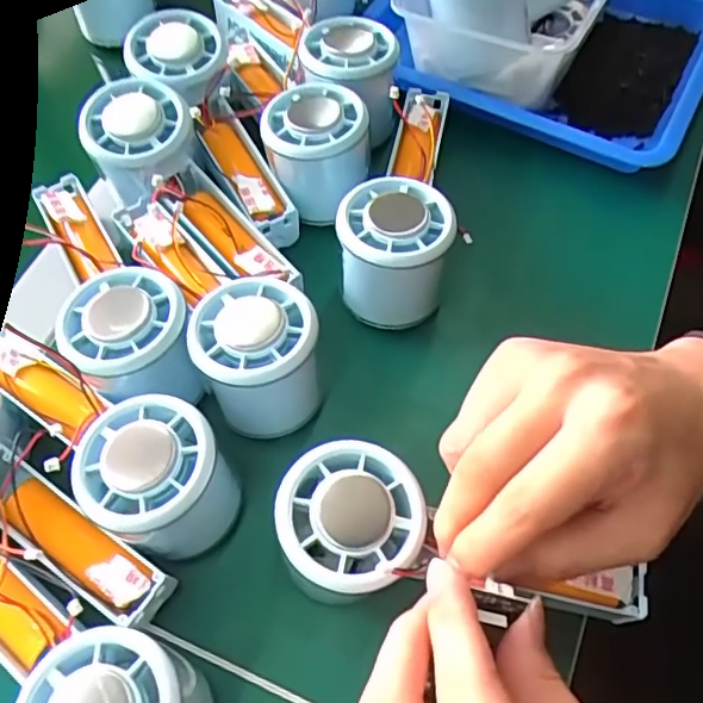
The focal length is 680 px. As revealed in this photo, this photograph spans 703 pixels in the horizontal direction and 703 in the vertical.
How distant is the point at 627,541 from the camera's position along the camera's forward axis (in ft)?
0.775

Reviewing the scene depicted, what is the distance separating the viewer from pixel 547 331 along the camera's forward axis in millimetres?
610

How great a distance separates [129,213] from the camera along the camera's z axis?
1.227 feet

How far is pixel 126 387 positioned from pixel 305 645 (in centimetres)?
13.9

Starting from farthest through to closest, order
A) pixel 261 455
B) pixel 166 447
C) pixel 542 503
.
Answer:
pixel 261 455, pixel 166 447, pixel 542 503

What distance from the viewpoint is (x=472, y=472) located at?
0.238 metres

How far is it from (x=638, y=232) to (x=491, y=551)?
1.166ft

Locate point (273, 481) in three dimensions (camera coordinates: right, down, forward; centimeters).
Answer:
(-3.8, 6.3, 32.9)

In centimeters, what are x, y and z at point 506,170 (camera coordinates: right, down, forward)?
(10.8, -12.5, 46.9)

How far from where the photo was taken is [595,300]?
22.48 inches

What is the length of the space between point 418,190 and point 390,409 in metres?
0.112

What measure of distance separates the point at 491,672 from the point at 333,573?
7.3cm

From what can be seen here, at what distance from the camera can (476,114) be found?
0.428 metres

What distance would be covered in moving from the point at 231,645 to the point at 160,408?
0.355ft

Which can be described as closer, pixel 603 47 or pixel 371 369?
pixel 371 369

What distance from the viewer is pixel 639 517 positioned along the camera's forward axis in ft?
0.770

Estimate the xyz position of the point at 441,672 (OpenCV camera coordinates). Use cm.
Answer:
(2.7, 9.5, 20.0)

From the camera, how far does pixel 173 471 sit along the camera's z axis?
0.269 m

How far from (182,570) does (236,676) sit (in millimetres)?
52

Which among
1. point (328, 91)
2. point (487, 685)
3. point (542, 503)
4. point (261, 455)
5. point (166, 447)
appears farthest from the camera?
point (328, 91)

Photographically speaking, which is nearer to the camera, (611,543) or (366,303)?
(611,543)

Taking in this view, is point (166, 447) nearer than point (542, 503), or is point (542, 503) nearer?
point (542, 503)

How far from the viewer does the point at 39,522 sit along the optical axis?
0.943ft
